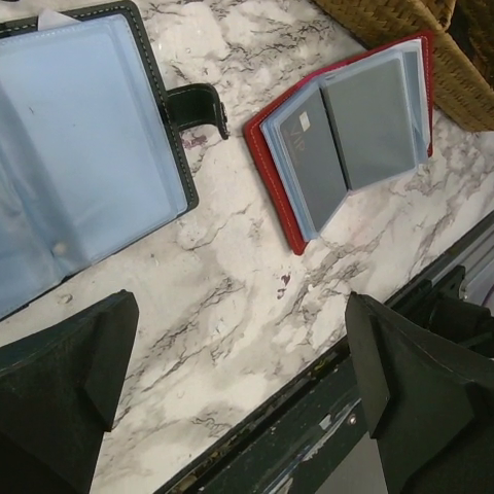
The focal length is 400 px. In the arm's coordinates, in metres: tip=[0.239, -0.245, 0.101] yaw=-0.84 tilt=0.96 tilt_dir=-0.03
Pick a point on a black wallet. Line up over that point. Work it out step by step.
Black wallet: pixel (57, 165)
Spot straight below the gripper: (127, 259)
Error right in the image: about -0.033 m
Error up in the image: about 0.048 m
Image right, in the arm's axes = (cos(yaw), sin(yaw)) = (cos(-0.84), sin(-0.84)) = (0.667, -0.745)
Image up, in the arm's axes = (-sin(yaw), cos(yaw)) = (0.745, 0.667)
Move = error right * image right + error up * image up = -0.033 * (0.667, -0.745) + 0.048 * (0.745, 0.667) = (0.014, 0.057) m
New position = tip + move = (0.239, -0.245) + (0.014, 0.057) = (0.253, -0.188) m
Distance to move = sqrt(0.014^2 + 0.057^2) = 0.059 m
Lined up before the move (within 0.02 m)? 0.059 >= 0.02, so no
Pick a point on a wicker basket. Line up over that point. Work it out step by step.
Wicker basket: pixel (489, 41)
Spot straight below the gripper: (127, 259)
Error right in the image: about 0.404 m
Error up in the image: about 0.167 m
Image right, in the arm's axes = (cos(yaw), sin(yaw)) = (cos(-0.84), sin(-0.84)) = (0.667, -0.745)
Image up, in the arm's axes = (-sin(yaw), cos(yaw)) = (0.745, 0.667)
Move = error right * image right + error up * image up = 0.404 * (0.667, -0.745) + 0.167 * (0.745, 0.667) = (0.394, -0.190) m
New position = tip + move = (0.239, -0.245) + (0.394, -0.190) = (0.633, -0.435) m
Distance to move = sqrt(0.394^2 + (-0.190)^2) = 0.437 m
Lined up before the move (within 0.02 m)? 0.437 >= 0.02, so no
